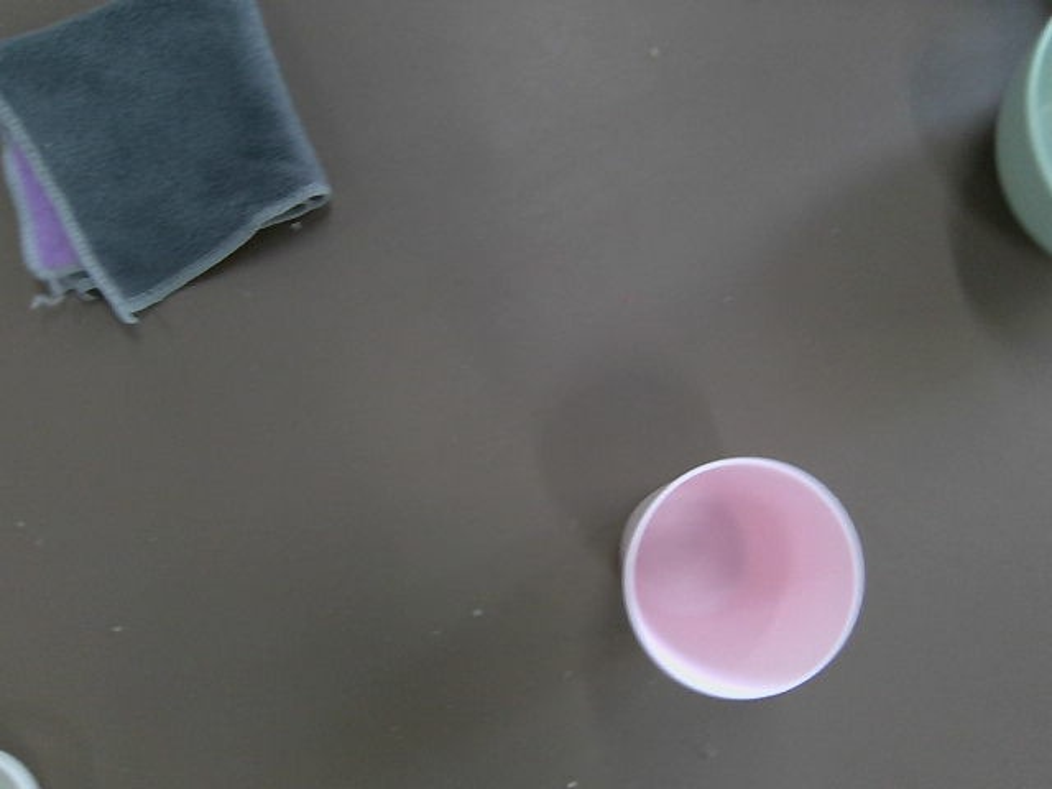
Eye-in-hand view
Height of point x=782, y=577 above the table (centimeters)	3.3
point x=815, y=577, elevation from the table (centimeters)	5.9
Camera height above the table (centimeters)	33.1
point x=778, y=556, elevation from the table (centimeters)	3.0
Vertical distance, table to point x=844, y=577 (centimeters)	7.6
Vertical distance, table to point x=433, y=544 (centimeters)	0.0
